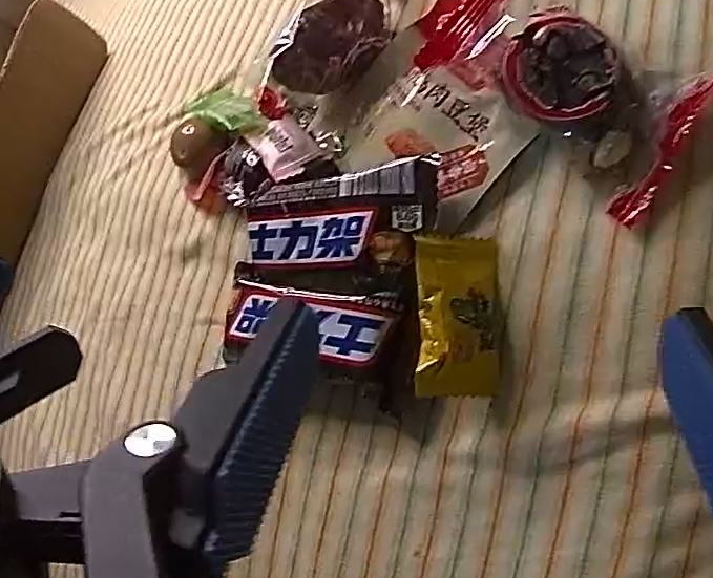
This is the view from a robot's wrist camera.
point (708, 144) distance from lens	16.4cm.
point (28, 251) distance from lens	35.9cm.
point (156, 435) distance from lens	8.2cm.
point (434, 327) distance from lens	17.9cm.
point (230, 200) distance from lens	25.9cm.
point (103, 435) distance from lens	27.8cm.
